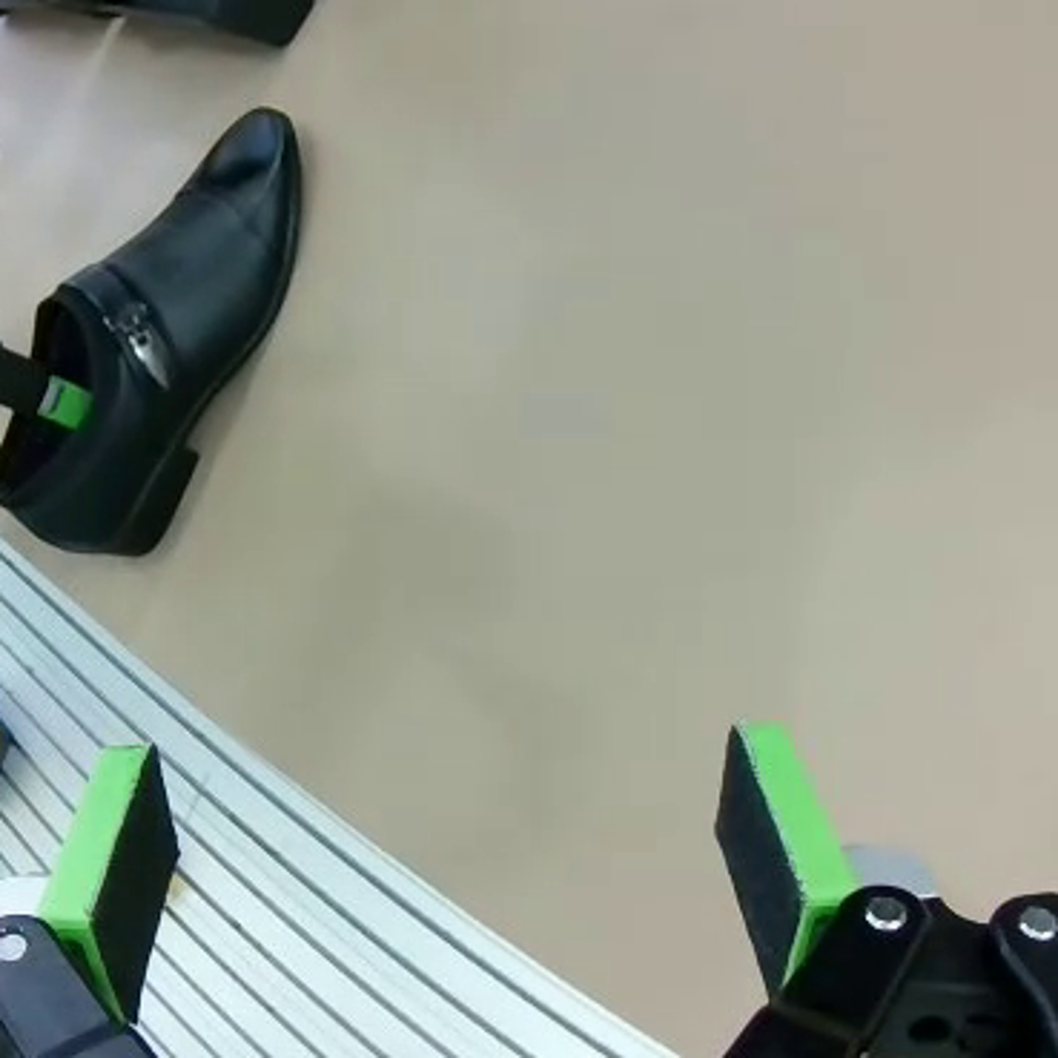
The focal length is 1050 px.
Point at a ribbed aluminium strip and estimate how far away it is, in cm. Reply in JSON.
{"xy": [308, 967], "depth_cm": 60.9}
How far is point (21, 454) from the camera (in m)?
0.56
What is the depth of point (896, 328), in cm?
38.0
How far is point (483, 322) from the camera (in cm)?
49.3
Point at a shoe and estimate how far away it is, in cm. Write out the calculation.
Position in the image: (161, 322)
Opposite edges: (71, 279), (239, 366)
Apparent size = √((239 − 71)² + (366 − 279)²) = 189 px
Real size ≈ 10.3 cm
Depth = focal length × real size / apparent size = 1050 × 10.3 / 189 = 57.2 cm
